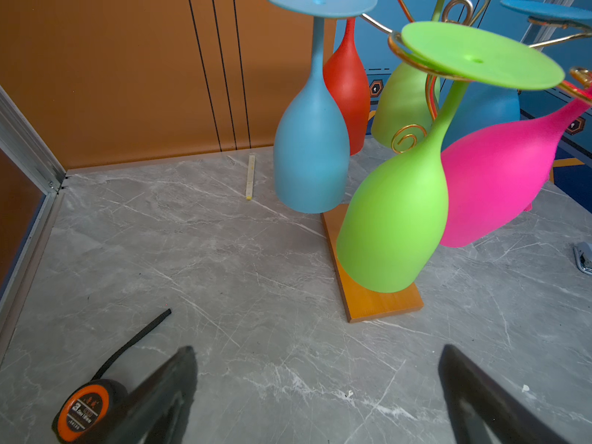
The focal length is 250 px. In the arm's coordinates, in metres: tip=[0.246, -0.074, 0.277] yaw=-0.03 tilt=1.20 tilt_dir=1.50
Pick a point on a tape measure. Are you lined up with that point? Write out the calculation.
Tape measure: pixel (94, 398)
Going straight down, the gripper lands at: (293, 427)
Offset right in the image ≈ -0.212 m
Offset up in the image ≈ 0.021 m
Image right, in the arm's axes = (cos(yaw), sin(yaw)) = (cos(-0.03), sin(-0.03)) = (1.000, -0.030)
Image up, in the arm's axes = (-sin(yaw), cos(yaw)) = (0.030, 1.000)
Move = offset right × image right + offset up × image up = -0.212 × (1.000, -0.030) + 0.021 × (0.030, 1.000) = (-0.211, 0.027) m
Target = tip + move = (0.246, -0.074) + (-0.211, 0.027) = (0.035, -0.047) m
Length of the move = √((-0.211)² + 0.027²) = 0.213 m
Lined up (within 0.02 m)? 0.213 ≥ 0.02, so no
